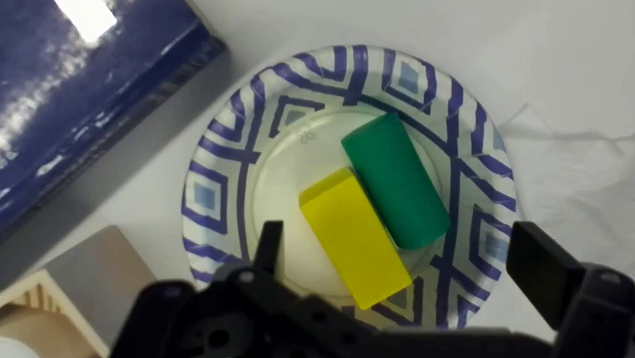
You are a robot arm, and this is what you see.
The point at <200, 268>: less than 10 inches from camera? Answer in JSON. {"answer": true}
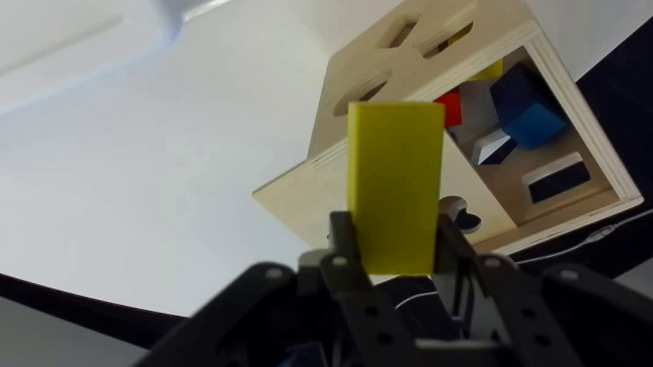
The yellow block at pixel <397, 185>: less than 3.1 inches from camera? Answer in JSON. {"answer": false}
